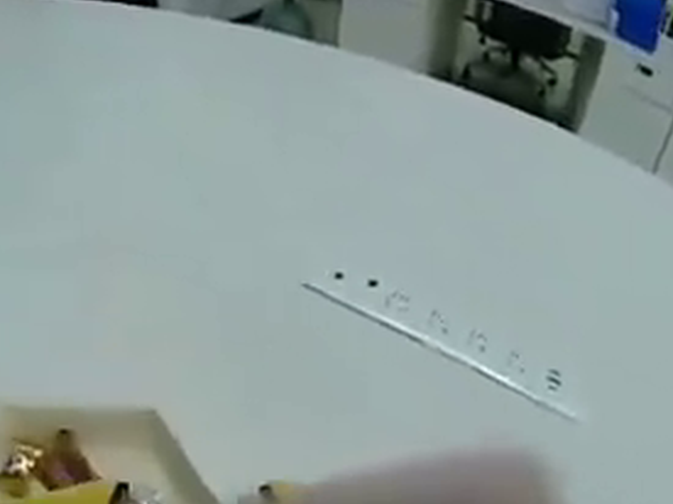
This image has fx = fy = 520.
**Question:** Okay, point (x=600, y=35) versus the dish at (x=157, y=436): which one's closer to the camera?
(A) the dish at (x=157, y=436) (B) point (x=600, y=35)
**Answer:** (A) the dish at (x=157, y=436)

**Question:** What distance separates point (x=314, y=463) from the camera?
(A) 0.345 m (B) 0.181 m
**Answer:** (A) 0.345 m

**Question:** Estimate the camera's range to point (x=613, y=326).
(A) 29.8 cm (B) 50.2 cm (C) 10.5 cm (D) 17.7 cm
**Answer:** (B) 50.2 cm

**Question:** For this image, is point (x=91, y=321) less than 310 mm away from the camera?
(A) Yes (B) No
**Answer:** (B) No

